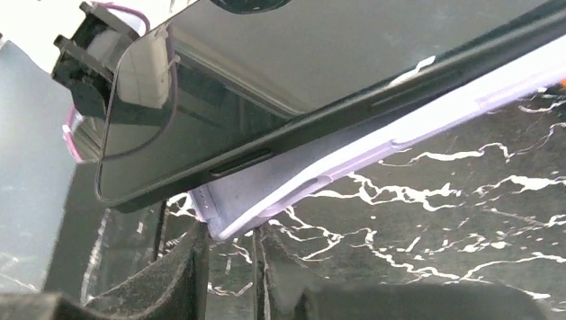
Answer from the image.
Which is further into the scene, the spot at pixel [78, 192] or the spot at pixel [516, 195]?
The spot at pixel [78, 192]
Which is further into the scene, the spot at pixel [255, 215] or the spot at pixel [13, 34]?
The spot at pixel [13, 34]
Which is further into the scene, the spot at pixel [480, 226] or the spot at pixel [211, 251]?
The spot at pixel [480, 226]
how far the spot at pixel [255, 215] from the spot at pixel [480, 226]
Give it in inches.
11.3 inches
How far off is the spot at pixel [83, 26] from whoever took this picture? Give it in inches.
13.9 inches
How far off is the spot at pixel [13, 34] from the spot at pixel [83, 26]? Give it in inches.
2.3 inches
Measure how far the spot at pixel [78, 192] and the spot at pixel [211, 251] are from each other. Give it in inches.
15.7 inches
